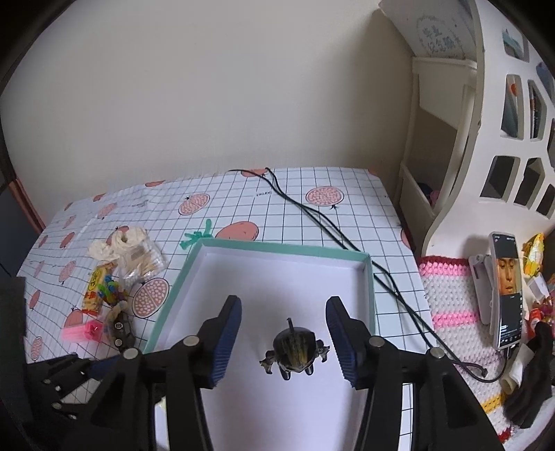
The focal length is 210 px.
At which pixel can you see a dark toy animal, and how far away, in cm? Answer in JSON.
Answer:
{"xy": [294, 350], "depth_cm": 11.1}

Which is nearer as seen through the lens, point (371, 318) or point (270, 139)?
point (371, 318)

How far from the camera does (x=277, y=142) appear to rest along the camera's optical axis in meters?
0.449

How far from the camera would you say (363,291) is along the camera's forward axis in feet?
0.771

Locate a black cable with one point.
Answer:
(333, 224)

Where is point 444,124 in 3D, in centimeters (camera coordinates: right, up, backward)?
(38.0, 27.9, -32.7)

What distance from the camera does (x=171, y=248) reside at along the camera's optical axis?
320 mm

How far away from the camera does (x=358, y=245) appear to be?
289 millimetres

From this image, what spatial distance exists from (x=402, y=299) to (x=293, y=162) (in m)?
0.388

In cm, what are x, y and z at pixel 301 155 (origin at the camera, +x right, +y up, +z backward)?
(4.6, 20.8, -46.6)

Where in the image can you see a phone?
(508, 291)

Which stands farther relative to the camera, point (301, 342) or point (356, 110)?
point (356, 110)

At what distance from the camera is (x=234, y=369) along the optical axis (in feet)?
0.619

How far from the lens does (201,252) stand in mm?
286

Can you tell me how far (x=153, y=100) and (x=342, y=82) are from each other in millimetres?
443

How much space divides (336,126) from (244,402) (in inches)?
19.89

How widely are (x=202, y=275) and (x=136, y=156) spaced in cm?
47.4

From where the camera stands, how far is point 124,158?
0.475 meters

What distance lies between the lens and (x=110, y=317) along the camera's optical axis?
19.0cm

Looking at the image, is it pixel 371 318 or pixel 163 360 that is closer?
pixel 163 360
